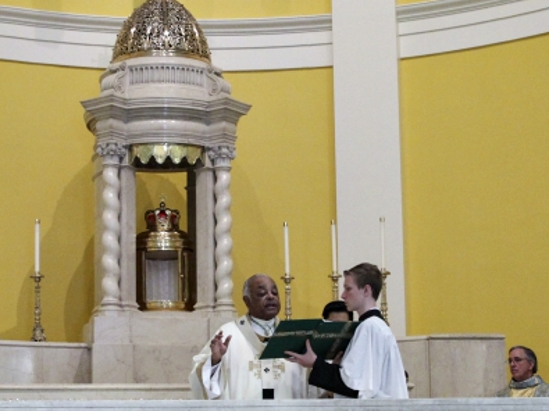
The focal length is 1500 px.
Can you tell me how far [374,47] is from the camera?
13.4m

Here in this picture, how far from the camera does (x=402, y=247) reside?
42.5 feet

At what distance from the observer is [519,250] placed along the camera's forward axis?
41.6 ft

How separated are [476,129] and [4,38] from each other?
13.8 ft

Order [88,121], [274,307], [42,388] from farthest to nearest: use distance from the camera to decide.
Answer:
1. [88,121]
2. [42,388]
3. [274,307]

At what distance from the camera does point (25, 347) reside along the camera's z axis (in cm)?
1130

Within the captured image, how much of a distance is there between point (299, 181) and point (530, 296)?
91.7 inches

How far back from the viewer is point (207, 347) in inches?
299

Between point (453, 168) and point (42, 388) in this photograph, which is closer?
point (42, 388)

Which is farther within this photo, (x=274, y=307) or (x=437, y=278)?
(x=437, y=278)

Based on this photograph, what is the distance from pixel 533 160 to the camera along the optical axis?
12706 mm

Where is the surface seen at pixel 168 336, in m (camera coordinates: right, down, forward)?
(-0.82, 1.02, 11.64)

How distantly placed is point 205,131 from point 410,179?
7.22ft

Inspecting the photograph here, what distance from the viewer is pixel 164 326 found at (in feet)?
38.3

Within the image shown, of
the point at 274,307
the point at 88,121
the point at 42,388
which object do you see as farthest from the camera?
the point at 88,121

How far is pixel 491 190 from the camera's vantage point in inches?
506

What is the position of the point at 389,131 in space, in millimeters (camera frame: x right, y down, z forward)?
(1015, -654, 13188)

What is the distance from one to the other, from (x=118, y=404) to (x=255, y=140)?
7.42 m

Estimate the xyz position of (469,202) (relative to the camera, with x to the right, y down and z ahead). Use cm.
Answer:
(168, -3, 1293)

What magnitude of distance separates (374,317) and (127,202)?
5.38 m

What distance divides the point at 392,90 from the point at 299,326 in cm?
679

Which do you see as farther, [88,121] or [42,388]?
[88,121]

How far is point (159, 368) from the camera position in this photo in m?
11.5
